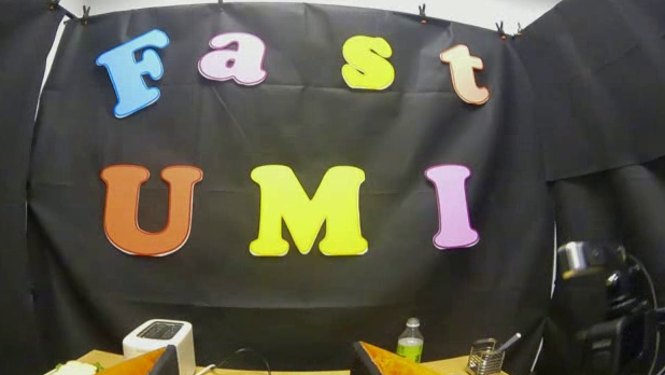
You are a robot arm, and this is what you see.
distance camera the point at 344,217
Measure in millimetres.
1001
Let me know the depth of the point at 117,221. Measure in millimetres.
849
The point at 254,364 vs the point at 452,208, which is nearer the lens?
point at 254,364
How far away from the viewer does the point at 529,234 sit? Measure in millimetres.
995
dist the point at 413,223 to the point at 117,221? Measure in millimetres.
881
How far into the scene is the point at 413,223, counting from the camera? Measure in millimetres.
1018
